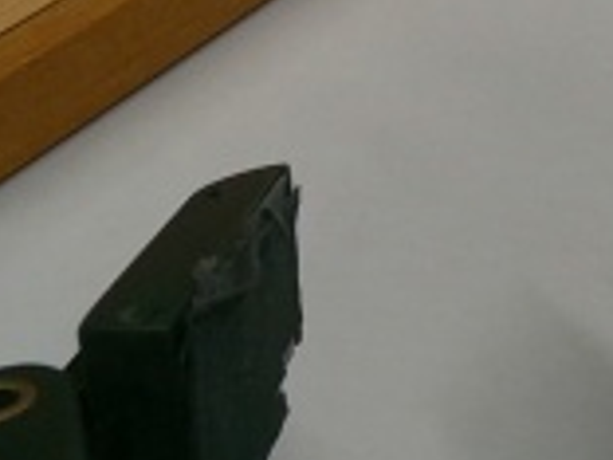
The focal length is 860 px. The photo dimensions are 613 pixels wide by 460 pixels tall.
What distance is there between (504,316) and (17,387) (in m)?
0.086

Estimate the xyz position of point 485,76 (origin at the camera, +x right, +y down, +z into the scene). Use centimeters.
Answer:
(3.5, -3.0, 16.5)

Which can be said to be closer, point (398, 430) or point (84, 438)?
point (84, 438)

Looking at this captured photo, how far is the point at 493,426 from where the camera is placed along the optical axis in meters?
0.130

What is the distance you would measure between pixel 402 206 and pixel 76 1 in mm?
68

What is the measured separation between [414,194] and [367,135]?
0.016m

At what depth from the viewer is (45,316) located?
0.504 feet

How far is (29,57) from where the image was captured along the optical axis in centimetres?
15.5

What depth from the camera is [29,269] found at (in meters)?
0.159

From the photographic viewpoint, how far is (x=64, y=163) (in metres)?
0.170

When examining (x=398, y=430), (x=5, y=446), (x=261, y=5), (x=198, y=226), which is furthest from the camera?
(x=261, y=5)

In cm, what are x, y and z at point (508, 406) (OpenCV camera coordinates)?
(3.1, 2.7, 13.1)

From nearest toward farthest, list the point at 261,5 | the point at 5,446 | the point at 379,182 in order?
the point at 5,446 → the point at 379,182 → the point at 261,5

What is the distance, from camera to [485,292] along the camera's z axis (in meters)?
0.141

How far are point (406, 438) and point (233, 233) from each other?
6.1 cm

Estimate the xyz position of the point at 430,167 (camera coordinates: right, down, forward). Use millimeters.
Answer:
(23, -12, 156)

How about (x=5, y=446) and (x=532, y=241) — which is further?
(x=532, y=241)

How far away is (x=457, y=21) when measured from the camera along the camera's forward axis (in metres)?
0.173

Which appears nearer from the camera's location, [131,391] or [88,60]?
[131,391]

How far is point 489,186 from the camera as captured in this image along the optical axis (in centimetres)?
15.1

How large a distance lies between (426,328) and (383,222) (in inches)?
0.86

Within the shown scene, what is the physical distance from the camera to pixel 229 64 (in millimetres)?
176
